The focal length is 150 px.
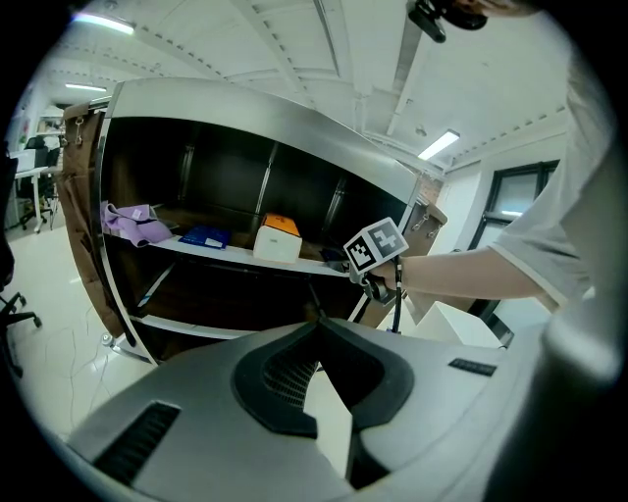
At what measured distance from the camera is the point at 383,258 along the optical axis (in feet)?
0.738

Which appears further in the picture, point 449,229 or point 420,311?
point 449,229

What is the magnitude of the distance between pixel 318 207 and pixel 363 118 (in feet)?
8.960

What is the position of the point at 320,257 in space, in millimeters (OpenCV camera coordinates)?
(14, 25, 435)

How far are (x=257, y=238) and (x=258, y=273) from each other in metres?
0.547

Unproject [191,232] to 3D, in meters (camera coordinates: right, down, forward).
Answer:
(-0.275, -0.036, 0.273)

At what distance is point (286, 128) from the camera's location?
0.203m

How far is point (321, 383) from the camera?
0.700 metres

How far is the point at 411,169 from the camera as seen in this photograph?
2.956m

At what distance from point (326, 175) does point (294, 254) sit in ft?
1.768

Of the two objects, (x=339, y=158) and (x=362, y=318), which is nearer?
(x=339, y=158)

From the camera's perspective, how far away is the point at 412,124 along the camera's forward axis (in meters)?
1.899

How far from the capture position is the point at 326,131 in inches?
8.72

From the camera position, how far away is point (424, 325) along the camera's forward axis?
3.250ft

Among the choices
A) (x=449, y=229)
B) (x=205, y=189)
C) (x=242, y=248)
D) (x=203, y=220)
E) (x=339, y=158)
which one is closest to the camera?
(x=339, y=158)

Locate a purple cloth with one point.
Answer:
[132,220]

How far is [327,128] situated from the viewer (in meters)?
0.220

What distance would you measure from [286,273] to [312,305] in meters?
0.257
